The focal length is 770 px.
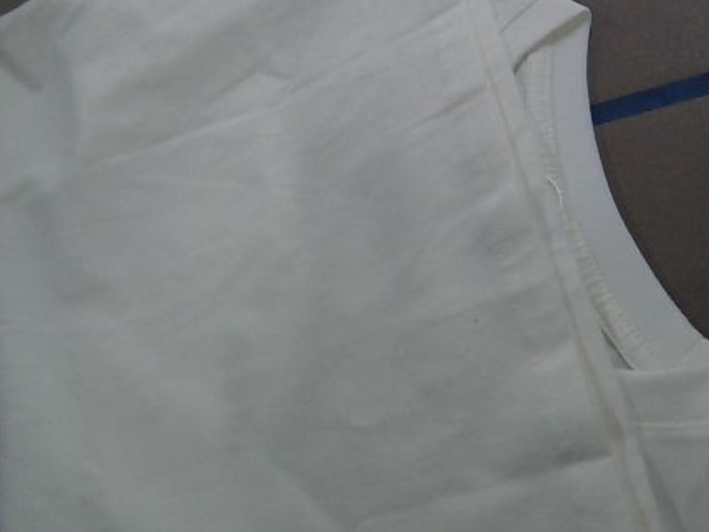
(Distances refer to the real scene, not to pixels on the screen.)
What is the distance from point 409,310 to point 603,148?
0.359ft

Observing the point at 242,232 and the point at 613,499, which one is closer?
the point at 613,499

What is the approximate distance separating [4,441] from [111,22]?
0.806 feet

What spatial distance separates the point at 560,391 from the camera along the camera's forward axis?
29.8cm

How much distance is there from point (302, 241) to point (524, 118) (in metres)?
0.12

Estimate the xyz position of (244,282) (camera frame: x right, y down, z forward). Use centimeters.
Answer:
(-5.3, 0.8, 37.6)

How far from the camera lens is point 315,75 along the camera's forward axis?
395mm

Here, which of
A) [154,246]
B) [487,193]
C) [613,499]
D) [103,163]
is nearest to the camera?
[613,499]

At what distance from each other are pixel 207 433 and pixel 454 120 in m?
0.18

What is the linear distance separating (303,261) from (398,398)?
0.268 ft

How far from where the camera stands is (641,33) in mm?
328

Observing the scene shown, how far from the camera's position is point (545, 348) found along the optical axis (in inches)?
12.00

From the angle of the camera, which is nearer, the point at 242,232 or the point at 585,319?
the point at 585,319

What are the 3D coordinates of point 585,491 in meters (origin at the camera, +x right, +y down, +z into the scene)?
(0.086, 0.084, 0.284)

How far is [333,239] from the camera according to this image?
362 millimetres

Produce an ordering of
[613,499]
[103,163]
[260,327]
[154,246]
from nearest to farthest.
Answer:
[613,499] < [260,327] < [154,246] < [103,163]

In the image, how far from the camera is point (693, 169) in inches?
11.94

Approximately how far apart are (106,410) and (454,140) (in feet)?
0.70

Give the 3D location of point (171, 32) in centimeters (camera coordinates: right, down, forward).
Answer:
(-10.5, -13.5, 44.6)

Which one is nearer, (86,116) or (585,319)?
(585,319)

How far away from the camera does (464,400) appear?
12.41 inches

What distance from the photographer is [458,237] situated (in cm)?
33.5

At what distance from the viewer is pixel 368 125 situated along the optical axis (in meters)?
0.37
